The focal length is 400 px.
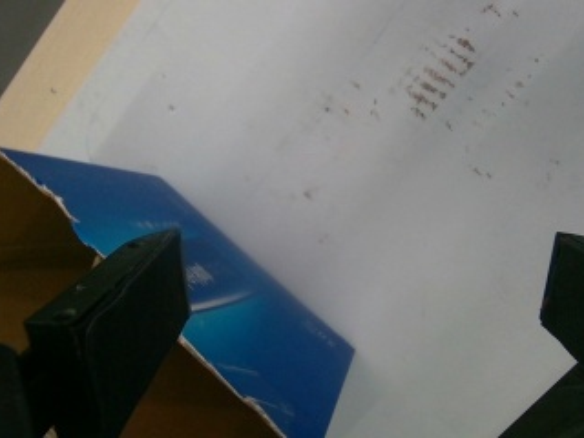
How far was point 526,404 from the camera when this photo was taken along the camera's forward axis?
0.312 metres

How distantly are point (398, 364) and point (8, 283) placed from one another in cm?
30.7

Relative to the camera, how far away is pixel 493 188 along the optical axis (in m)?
0.313

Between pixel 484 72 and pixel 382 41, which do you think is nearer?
pixel 484 72

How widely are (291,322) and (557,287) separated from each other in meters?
0.238

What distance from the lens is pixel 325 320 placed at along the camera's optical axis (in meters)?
0.353

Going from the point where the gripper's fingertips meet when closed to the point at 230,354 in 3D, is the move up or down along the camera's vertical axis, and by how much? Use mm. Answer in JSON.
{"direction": "down", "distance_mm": 67}

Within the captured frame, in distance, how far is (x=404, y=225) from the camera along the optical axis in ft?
1.091

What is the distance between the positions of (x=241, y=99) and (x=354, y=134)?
0.109m

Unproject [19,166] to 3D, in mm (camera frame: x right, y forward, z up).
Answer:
(-152, 234, 29)

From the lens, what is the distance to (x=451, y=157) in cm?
32.0

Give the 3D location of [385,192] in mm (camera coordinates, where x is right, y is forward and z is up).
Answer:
(81, 335, 23)

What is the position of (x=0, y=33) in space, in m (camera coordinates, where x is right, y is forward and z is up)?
(-0.880, 1.272, 0.563)

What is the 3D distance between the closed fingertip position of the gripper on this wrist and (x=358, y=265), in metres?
0.237

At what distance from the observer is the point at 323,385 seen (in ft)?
0.842

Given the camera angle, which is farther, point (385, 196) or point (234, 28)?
point (234, 28)

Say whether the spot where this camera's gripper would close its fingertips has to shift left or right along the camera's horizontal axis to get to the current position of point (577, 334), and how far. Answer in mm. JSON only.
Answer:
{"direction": "right", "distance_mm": 43}

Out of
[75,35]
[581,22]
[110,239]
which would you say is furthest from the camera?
[75,35]

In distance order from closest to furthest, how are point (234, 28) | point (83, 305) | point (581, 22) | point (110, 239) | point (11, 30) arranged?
point (83, 305) < point (110, 239) < point (581, 22) < point (234, 28) < point (11, 30)

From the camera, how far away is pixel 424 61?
1.062ft

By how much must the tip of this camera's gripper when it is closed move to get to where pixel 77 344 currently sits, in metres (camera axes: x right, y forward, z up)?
(-0.051, -0.051, -0.011)

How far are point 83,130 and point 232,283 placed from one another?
0.797ft

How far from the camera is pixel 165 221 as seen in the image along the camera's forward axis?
1.007ft

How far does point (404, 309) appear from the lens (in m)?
0.335

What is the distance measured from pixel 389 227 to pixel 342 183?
5.6 cm

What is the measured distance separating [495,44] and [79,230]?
328 millimetres

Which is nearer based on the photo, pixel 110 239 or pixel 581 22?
pixel 110 239
